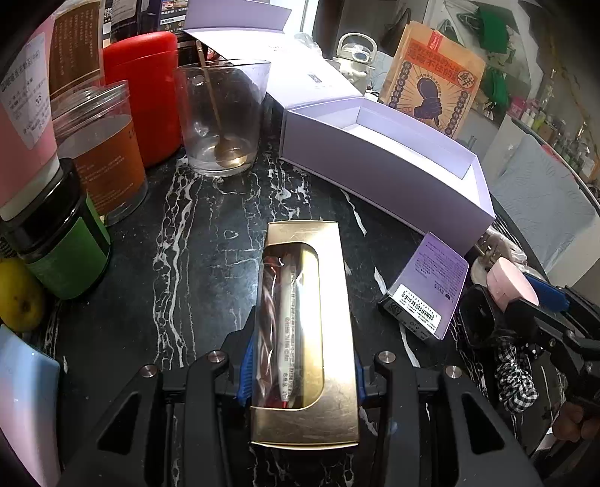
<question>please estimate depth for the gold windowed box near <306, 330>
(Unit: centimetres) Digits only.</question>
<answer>8.5</answer>
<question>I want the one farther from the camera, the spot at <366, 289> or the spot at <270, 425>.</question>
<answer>spot at <366, 289></answer>
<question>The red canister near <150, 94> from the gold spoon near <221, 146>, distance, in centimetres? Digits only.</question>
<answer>9.8</answer>
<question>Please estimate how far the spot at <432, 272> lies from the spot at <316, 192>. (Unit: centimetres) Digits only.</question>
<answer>12.4</answer>
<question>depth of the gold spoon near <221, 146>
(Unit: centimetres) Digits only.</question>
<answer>17.6</answer>
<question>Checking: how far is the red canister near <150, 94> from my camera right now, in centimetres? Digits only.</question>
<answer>14.3</answer>
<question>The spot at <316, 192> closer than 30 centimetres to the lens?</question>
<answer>Yes.</answer>
